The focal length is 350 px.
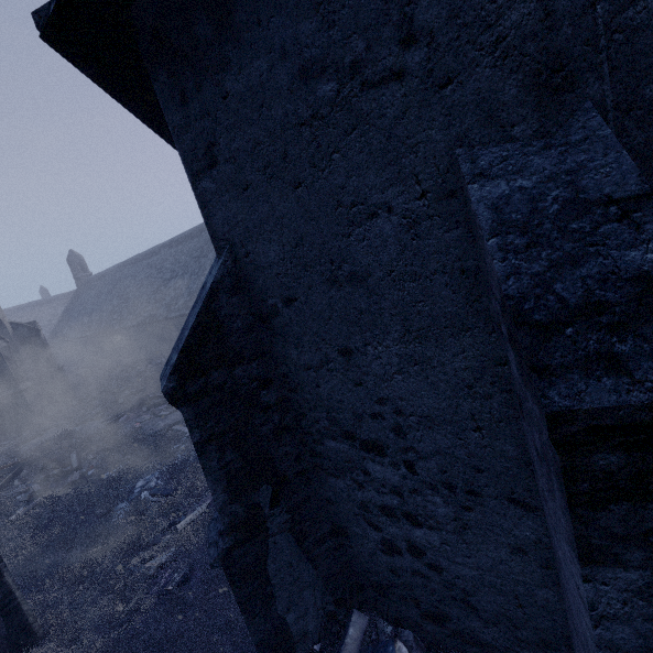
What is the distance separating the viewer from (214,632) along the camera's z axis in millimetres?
4906

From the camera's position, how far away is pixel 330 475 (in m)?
3.96

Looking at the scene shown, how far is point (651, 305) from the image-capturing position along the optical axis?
1352mm

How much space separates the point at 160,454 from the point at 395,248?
35.6 feet

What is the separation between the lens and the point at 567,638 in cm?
301

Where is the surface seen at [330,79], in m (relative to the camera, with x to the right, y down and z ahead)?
(0.03, -1.67, 2.34)

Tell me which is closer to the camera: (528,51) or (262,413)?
(528,51)

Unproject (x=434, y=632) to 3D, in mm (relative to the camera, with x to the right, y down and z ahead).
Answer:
(1185, 3358, 3975)

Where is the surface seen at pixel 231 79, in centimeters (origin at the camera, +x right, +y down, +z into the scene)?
(-76, -198, 276)

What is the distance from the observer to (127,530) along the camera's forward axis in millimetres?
7462

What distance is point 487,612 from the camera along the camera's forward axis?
11.2 ft

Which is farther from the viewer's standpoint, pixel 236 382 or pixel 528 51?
pixel 236 382

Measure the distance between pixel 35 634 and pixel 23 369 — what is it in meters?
19.4

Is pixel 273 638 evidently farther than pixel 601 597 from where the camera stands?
Yes

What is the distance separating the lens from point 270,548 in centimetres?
390

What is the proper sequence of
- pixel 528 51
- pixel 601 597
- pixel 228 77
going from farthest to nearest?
pixel 228 77 → pixel 528 51 → pixel 601 597

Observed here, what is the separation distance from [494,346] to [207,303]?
2.51 m

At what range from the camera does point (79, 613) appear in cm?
597

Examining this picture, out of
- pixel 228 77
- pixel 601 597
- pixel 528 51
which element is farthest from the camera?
pixel 228 77

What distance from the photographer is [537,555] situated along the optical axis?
286 centimetres

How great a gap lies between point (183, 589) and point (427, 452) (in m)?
5.19

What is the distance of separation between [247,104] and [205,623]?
6591 mm

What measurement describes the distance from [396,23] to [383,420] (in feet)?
9.47
